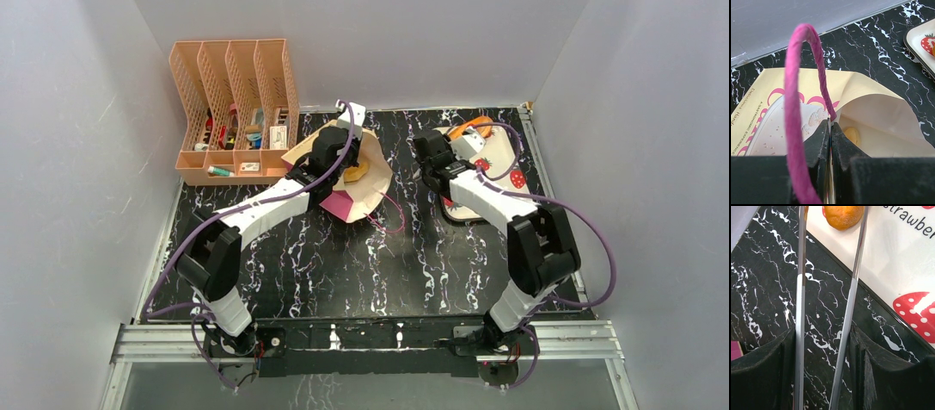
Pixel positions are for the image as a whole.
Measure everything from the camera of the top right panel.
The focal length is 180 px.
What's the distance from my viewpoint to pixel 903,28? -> About 45.6cm.
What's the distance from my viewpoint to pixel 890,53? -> About 42.7cm.
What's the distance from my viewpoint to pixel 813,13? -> About 44.6cm.
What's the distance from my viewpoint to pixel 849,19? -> About 48.5cm.
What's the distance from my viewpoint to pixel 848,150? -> About 8.7cm.
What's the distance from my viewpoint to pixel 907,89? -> About 38.3cm.
